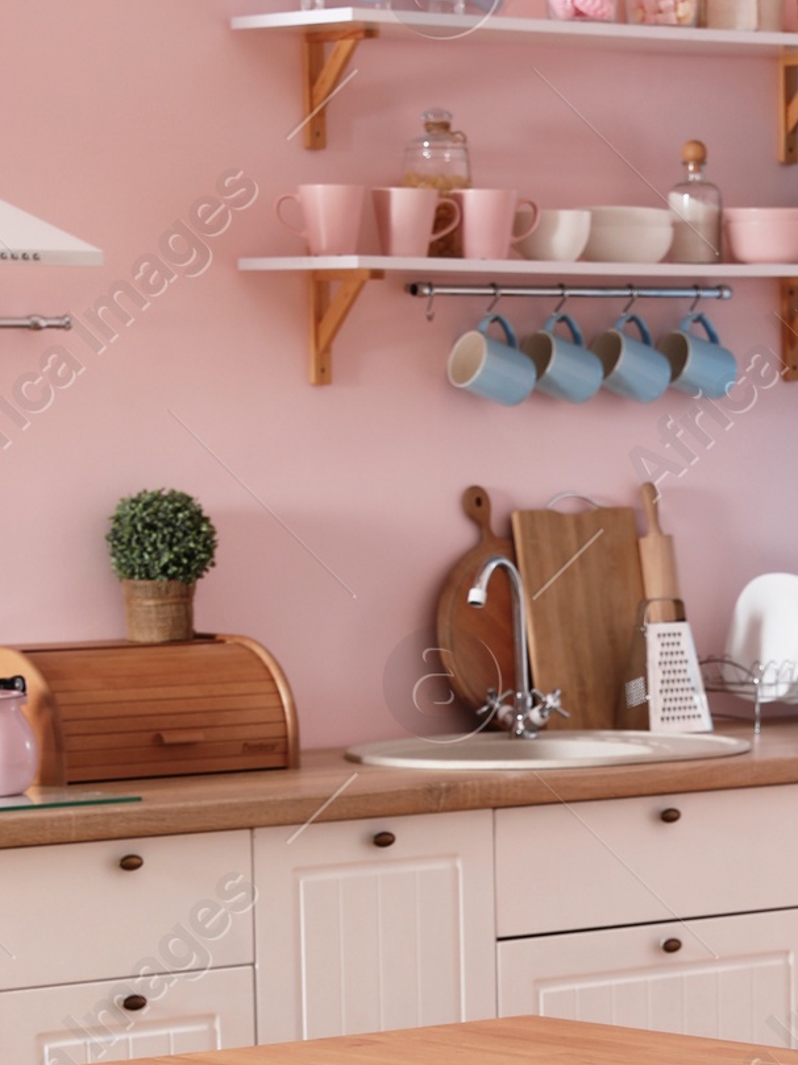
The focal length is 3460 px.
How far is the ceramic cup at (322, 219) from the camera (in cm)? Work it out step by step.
Opposite edges: (278, 213), (365, 213)
True size: about 12.1 cm
Apparent size = 365 - 278 = 87 px
Depth = focal length * true size / apparent size = 3460 * 12.1 / 87 = 481.2 cm
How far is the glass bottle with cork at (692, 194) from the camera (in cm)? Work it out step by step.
Opposite edges: (693, 140), (697, 263)
True size: about 18.9 cm
Apparent size = sqrt((697 - 693)^2 + (263 - 140)^2) = 123 px
Depth = focal length * true size / apparent size = 3460 * 18.9 / 123 = 531.7 cm
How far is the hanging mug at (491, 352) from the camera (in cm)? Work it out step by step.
Opposite edges: (464, 334), (521, 402)
True size: about 13.0 cm
Apparent size = sqrt((521 - 464)^2 + (402 - 334)^2) = 89 px
Depth = focal length * true size / apparent size = 3460 * 13.0 / 89 = 505.4 cm
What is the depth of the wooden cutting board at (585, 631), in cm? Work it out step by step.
Opposite edges: (567, 509), (594, 729)
True size: about 33.4 cm
Apparent size = sqrt((594 - 567)^2 + (729 - 509)^2) = 222 px
Depth = focal length * true size / apparent size = 3460 * 33.4 / 222 = 520.6 cm
